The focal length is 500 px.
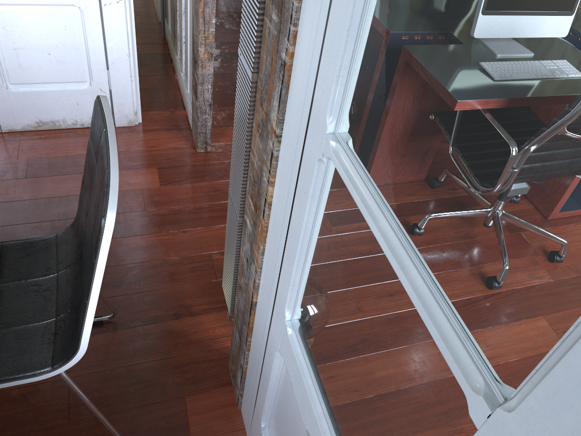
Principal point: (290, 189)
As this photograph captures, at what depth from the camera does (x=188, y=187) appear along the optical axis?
2322 millimetres

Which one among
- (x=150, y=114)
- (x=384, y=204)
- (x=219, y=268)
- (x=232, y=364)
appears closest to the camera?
(x=384, y=204)

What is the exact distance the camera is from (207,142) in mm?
2496

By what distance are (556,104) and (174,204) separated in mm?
2012

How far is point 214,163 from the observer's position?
248 cm

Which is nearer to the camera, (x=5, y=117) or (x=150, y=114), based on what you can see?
(x=5, y=117)

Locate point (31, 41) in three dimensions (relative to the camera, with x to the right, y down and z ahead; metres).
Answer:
(-1.14, -0.65, 2.20)

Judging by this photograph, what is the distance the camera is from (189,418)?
1.54 meters

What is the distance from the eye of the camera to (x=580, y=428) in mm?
334

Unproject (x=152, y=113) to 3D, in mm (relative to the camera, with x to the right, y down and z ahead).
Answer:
(-746, -415, 2724)

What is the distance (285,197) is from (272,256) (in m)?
0.18

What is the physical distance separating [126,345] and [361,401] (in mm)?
1202

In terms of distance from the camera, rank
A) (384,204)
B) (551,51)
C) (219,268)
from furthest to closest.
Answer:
(219,268) > (384,204) > (551,51)

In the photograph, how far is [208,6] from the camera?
204 cm

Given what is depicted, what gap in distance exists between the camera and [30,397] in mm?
1524

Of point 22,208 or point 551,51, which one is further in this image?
point 22,208

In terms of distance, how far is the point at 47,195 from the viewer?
2.16 metres

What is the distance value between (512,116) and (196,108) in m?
2.12

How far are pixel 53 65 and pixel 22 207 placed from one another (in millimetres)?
678

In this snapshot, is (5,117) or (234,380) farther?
(5,117)

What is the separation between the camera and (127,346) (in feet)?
5.55

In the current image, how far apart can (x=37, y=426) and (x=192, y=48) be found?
166cm

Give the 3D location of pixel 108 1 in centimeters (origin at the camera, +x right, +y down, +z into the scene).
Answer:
(-79, -81, 217)
